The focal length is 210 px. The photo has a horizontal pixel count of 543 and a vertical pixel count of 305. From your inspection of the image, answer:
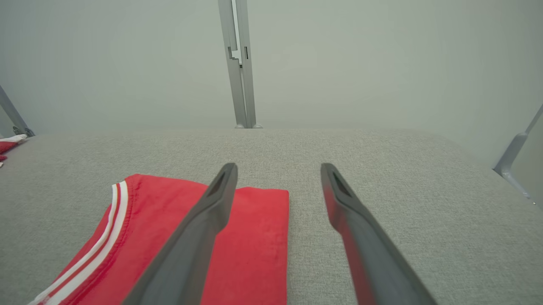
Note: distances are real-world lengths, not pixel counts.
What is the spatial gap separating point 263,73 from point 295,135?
335 millimetres

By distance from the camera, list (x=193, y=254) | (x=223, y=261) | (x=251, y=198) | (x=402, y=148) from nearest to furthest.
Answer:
1. (x=193, y=254)
2. (x=223, y=261)
3. (x=251, y=198)
4. (x=402, y=148)

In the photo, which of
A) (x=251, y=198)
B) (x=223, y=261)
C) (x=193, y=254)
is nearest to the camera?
(x=193, y=254)

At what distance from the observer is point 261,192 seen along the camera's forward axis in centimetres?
25.4

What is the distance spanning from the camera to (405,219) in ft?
0.813

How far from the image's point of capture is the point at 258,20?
1.958 feet

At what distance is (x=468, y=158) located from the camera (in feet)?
1.197

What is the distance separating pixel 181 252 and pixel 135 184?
0.241 metres

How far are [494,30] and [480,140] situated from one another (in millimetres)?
370

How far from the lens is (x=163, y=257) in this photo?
2.37 inches

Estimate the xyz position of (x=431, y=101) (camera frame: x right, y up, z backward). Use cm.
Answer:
(52.2, 16.6, -67.0)

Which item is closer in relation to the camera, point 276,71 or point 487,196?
point 487,196

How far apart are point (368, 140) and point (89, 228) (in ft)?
1.495

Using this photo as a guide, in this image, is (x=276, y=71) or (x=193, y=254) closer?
(x=193, y=254)

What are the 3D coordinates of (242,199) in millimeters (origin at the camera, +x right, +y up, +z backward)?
(-33, -57, -247)

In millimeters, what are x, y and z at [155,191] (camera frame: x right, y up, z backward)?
(-141, -49, -255)

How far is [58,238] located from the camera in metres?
0.235

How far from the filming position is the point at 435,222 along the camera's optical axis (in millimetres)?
244

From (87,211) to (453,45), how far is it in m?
0.917

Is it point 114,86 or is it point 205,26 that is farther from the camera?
point 114,86

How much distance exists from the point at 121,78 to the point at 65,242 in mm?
675

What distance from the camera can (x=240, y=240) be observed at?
0.203 m

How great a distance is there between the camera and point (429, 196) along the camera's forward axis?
0.278 metres
